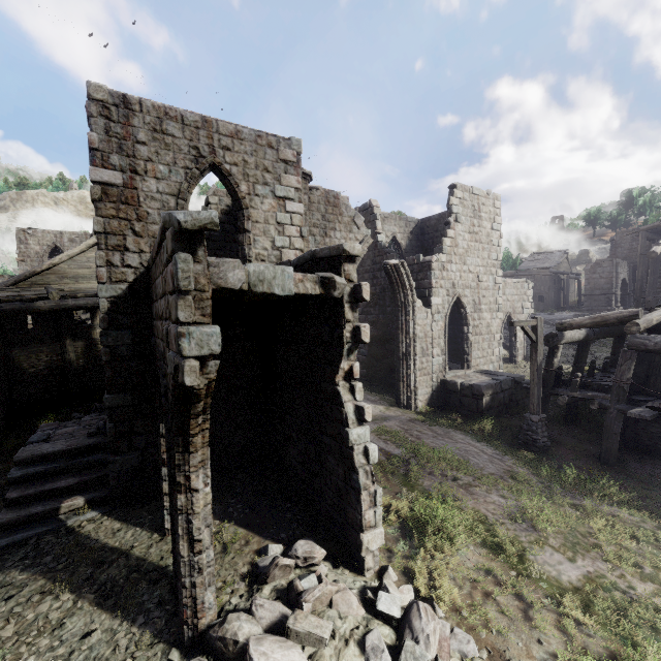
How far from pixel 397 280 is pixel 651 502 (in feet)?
35.2

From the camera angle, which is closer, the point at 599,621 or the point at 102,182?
the point at 599,621

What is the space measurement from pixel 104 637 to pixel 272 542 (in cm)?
315

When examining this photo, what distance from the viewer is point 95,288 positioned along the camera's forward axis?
17891mm

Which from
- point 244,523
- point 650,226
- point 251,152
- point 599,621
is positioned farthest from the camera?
point 650,226

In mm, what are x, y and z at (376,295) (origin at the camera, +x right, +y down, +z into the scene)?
(2675, -2014, 19234)

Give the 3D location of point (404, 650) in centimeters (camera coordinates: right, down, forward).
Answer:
(108, 466, 482)

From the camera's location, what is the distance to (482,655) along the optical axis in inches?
206

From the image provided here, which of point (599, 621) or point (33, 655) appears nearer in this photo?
point (33, 655)

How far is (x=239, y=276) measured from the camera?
473 cm

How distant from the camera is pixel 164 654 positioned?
5.31 m

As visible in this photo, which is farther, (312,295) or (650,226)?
(650,226)

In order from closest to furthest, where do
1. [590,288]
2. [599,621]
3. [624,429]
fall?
[599,621] → [624,429] → [590,288]

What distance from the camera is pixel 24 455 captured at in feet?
31.0

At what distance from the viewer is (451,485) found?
9469mm

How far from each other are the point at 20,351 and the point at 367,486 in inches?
722

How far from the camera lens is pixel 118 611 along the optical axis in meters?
5.85

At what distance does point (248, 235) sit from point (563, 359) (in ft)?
73.5

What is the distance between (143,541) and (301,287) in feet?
23.1

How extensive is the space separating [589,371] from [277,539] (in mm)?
15320

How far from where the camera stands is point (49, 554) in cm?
745

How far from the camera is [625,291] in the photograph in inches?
1554

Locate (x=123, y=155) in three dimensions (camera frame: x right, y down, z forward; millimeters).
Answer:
(-5468, -4622, 8727)
